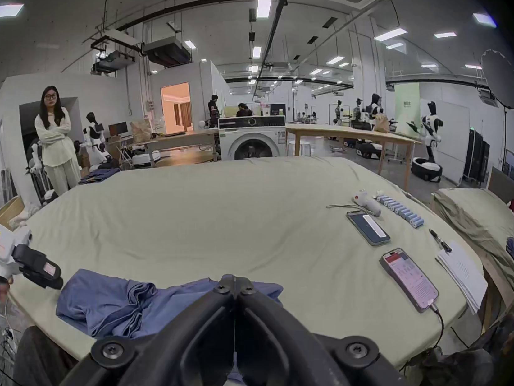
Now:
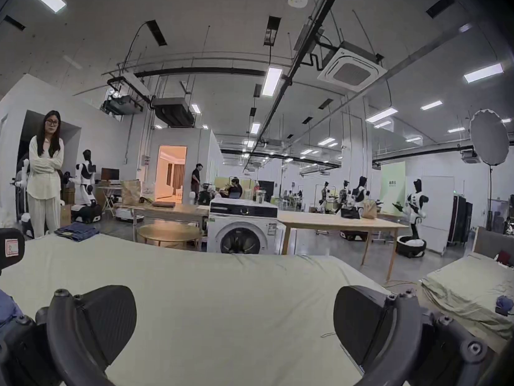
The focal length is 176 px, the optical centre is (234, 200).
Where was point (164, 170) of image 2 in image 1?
[171, 111]
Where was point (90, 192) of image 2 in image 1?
[103, 150]
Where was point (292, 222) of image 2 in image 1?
[300, 129]
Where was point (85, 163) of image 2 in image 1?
[91, 125]
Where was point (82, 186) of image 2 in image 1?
[93, 147]
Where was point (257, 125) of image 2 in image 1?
[259, 49]
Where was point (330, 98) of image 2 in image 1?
[334, 16]
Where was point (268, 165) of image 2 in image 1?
[278, 89]
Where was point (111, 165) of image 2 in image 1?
[117, 120]
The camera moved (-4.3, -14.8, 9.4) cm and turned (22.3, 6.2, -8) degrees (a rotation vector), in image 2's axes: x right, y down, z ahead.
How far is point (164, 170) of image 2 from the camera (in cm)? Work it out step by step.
In image 1: (171, 111)
Lens distortion: too large to triangulate
Depth: about 695.2 cm
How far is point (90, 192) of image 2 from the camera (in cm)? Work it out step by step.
In image 1: (103, 150)
Lens distortion: too large to triangulate
Depth: about 297.3 cm
